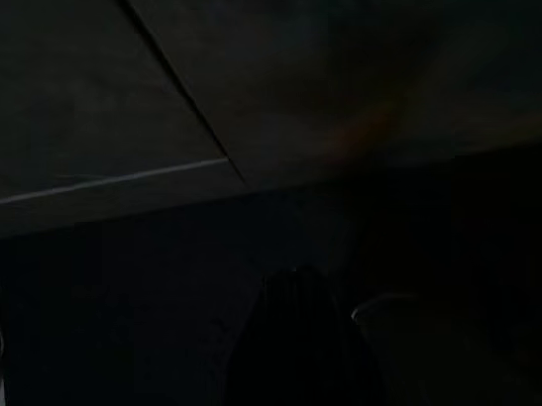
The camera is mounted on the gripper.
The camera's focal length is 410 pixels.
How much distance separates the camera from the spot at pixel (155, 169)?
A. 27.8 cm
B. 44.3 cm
A.
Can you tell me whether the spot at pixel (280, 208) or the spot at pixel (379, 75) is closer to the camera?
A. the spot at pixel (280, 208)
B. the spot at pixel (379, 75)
B.
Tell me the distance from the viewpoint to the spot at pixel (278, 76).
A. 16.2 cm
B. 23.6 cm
A.
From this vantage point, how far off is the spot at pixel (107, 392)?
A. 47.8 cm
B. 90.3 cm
A.
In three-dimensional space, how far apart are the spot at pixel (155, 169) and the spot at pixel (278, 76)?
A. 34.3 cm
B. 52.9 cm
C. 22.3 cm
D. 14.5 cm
D.
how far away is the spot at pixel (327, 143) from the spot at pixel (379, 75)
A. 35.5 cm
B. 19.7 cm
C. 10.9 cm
C.
